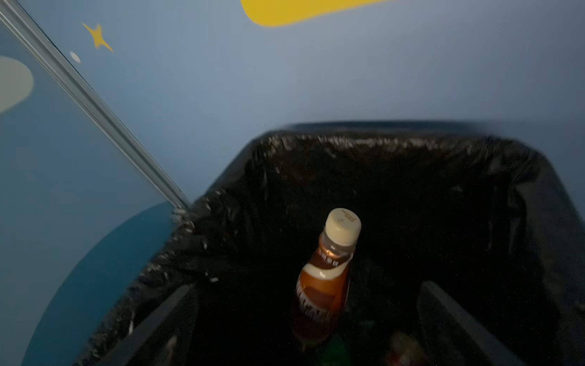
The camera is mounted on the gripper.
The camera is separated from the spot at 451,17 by 0.20 meters.
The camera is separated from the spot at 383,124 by 0.30 meters.
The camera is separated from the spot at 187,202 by 0.73 meters.
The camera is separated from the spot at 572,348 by 0.11 meters.
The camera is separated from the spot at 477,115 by 0.25 meters.
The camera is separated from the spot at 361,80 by 0.27 meters.
